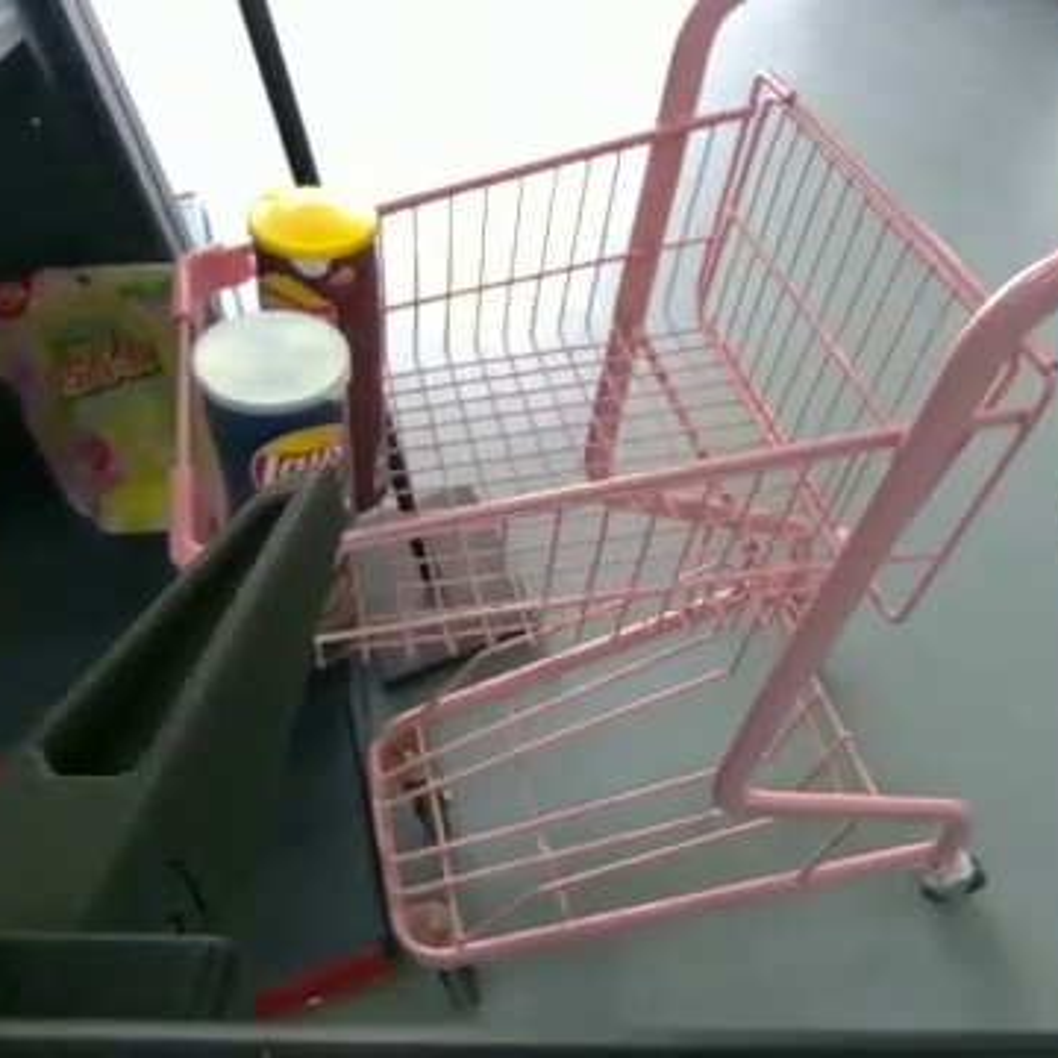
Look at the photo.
(1) For the lid to be deleted by the crop, which half of the frame should be trimmed off, right or left?
Solution: Left.
(2) Panning which way, right or left, would bring the lid through the centre of the view before it exits?
Solution: Left.
